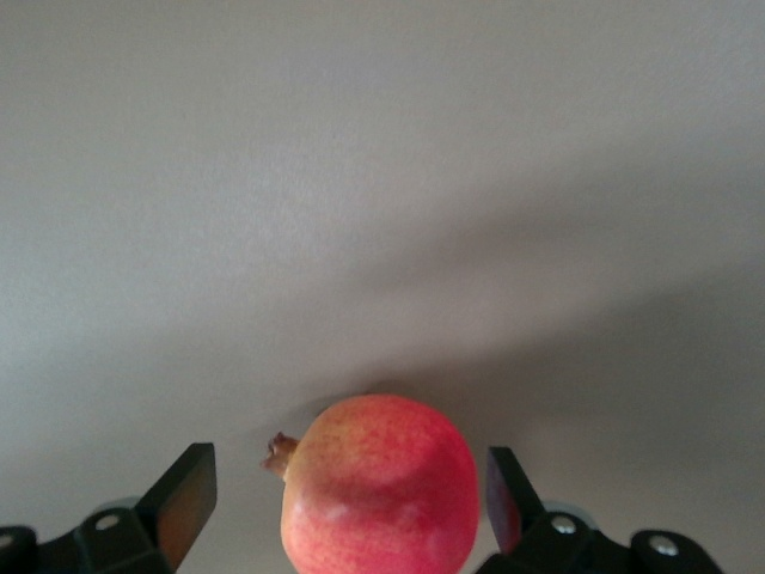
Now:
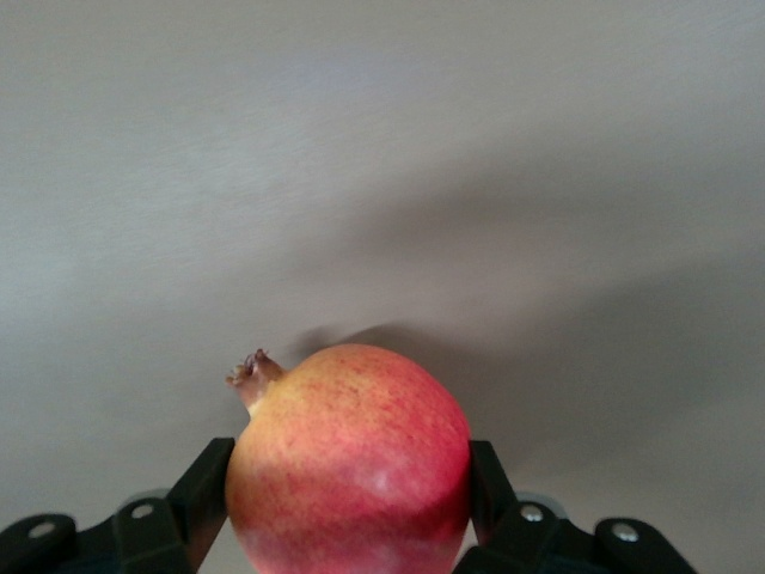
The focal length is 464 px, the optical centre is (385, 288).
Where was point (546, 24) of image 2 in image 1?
[549, 124]
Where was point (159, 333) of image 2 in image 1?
[231, 375]
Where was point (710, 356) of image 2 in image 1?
[705, 398]
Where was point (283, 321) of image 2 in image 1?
[334, 366]
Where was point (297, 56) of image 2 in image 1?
[345, 154]
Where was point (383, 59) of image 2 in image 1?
[414, 154]
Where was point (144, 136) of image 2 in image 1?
[222, 218]
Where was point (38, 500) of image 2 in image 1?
hidden
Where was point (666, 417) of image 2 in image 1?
[668, 452]
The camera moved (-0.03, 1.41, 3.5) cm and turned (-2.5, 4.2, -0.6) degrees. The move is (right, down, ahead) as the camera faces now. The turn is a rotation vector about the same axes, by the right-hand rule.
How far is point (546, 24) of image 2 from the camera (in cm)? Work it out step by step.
In image 1: (549, 124)
Lens distortion: small
Without the rotation = (549, 124) rotated by (2.5, -4.2, 0.6) degrees = (516, 106)
Disparity in y = 106 − 24 = 82 px
Pixels from centre = 106 − 288 = -182 px
Depth = (focal length × move down − pixels from centre × move ahead) ÷ disparity = (464 × 1.41 − (-182) × 3.5) ÷ 82 = (654.24 − (-637)) ÷ 82 = 1291.24 ÷ 82 = 15.7 cm
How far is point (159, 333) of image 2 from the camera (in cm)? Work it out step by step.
In image 1: (231, 375)
Lens distortion: small
Without the rotation = (231, 375) rotated by (2.5, -4.2, 0.6) degrees = (193, 354)
Disparity in x = 193 − 159 = 34 px
Pixels from centre = 193 − 385 = -192 px
Depth = (focal length × move right − pixels from centre × move ahead) ÷ disparity = (464 × (-0.03) − (-192) × 3.5) ÷ 34 = (-13.92 − (-672)) ÷ 34 = 658.08 ÷ 34 = 19.4 cm
